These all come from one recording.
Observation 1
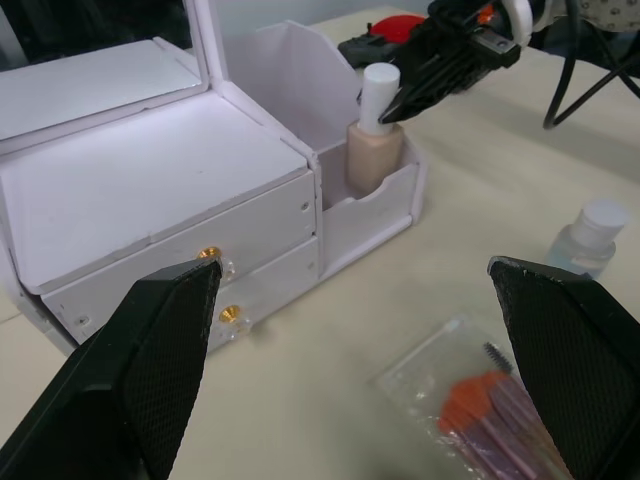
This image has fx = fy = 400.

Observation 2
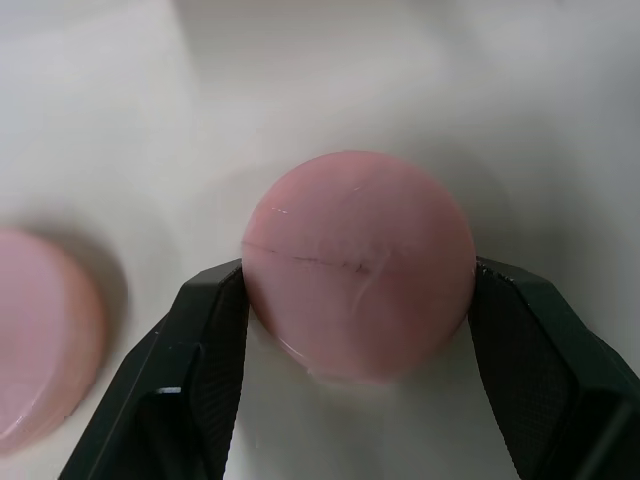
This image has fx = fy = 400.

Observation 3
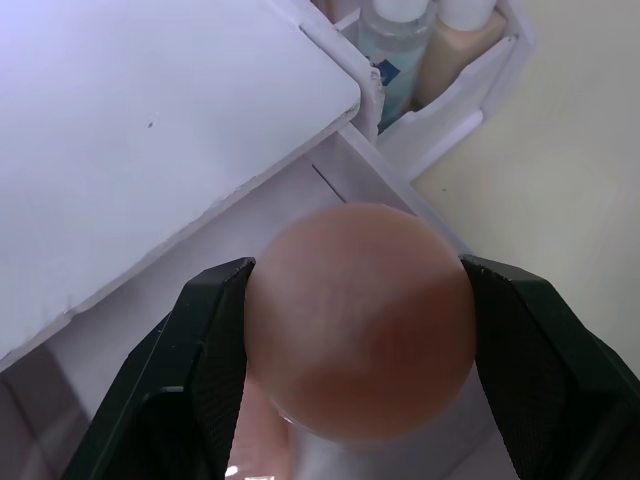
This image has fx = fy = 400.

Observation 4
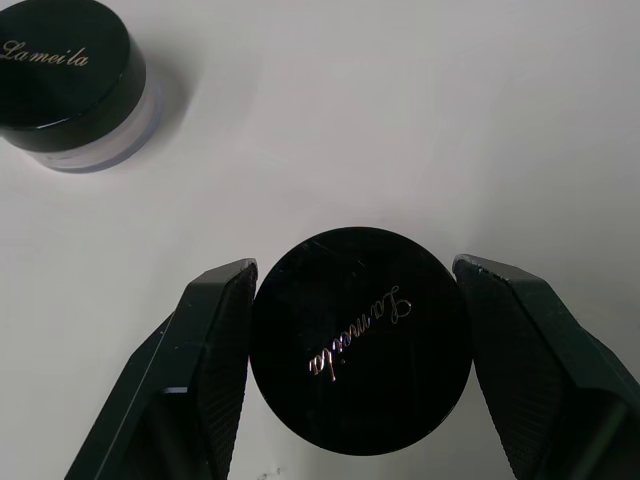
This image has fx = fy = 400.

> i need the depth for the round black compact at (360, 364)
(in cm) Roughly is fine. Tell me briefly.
The camera is 8 centimetres from the round black compact at (360, 364).
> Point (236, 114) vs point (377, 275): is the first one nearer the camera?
no
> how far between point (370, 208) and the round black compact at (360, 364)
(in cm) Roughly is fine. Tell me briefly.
Approximately 7 centimetres.
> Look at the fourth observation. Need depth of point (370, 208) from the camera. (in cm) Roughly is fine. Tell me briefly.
13 centimetres from the camera.
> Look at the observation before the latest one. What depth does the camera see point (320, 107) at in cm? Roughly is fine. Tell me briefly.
It's 11 centimetres away.
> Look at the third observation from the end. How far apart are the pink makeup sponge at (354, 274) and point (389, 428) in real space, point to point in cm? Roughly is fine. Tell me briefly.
Estimated: 4 centimetres.
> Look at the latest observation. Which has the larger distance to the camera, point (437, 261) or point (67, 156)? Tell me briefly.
Point (67, 156) is further.
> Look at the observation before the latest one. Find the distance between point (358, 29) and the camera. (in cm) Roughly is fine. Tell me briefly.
It's roughly 17 centimetres from the lens.
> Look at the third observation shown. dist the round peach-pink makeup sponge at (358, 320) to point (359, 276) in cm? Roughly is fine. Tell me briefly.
roughly 1 centimetre
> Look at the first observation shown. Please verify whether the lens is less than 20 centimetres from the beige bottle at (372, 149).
no
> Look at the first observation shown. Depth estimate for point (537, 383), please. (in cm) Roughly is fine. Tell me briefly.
I'd estimate 8 centimetres.
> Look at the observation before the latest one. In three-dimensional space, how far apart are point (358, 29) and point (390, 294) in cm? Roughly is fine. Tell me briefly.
Approximately 14 centimetres.
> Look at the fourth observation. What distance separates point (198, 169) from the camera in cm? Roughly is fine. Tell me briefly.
Roughly 14 centimetres from the viewpoint.
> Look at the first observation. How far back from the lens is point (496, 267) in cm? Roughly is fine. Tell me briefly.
I'd say 10 centimetres.
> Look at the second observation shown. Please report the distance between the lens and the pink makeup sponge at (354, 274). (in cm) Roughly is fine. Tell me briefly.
Looks like 8 centimetres.
